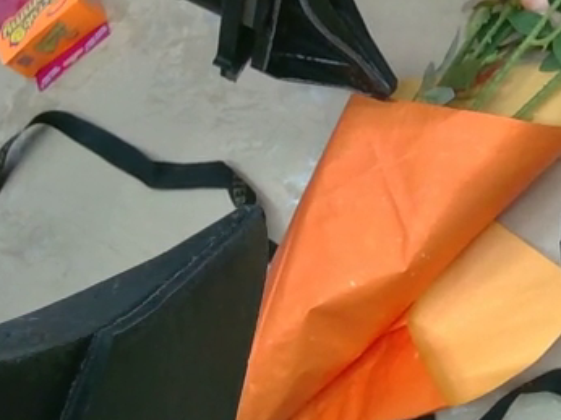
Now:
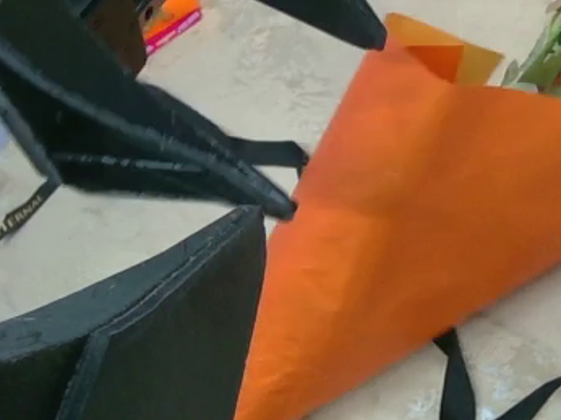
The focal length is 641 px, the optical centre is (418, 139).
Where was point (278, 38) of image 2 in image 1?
[194, 50]
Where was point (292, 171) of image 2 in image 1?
[222, 192]
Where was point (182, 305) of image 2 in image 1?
on the gripper
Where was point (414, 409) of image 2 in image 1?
out of view
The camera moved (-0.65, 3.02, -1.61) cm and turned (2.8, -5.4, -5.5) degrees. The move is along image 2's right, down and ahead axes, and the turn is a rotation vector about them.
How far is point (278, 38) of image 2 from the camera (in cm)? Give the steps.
Same point in image 1: (194, 50)
Lens distortion: small
Corrected for the turn = (194, 50) rotated by (-2.8, 5.4, 5.5) degrees = (269, 66)
Parallax in y = 66 − 38 = 28 px
Pixels from centre = 66 − 139 = -73 px
Depth = (focal length × move down − pixels from centre × move ahead) ÷ parallax = (641 × 3.02 − (-73) × (-1.61)) ÷ 28 = (1935.82 − 117.53) ÷ 28 = 1818.29 ÷ 28 = 64.9 cm
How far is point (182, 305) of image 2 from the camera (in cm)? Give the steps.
Same point in image 1: it moves with the camera, so can't triangulate
Depth by eye ≈ 9.7 cm
